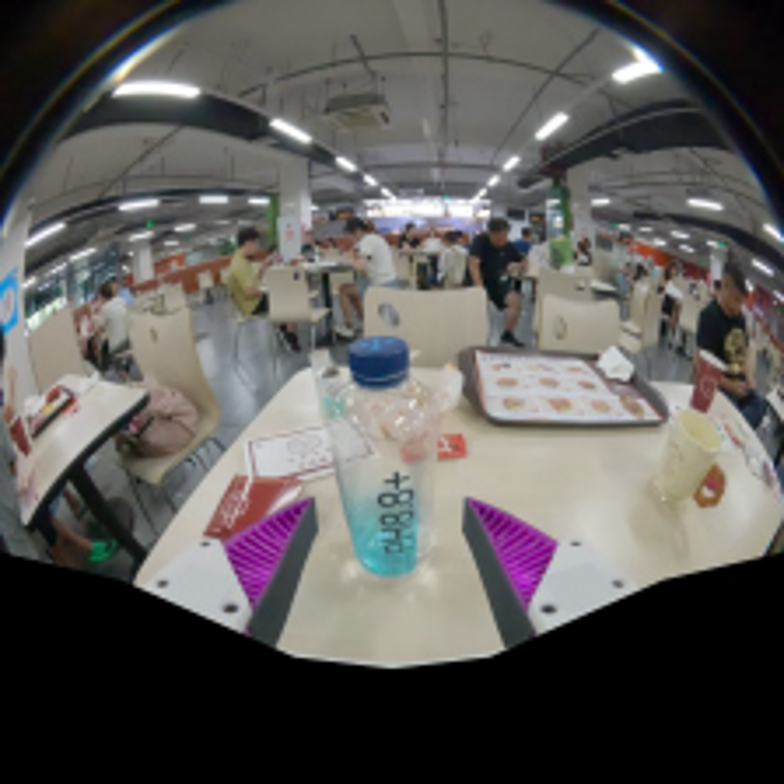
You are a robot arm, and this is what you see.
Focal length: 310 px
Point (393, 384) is 7.3in above the tabletop.
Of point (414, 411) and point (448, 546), point (414, 411) is higher.
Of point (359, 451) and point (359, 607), point (359, 607) is lower.
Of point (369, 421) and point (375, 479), point (375, 479) is lower.
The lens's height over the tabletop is 10.3in.
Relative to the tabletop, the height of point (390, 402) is 7.0in.
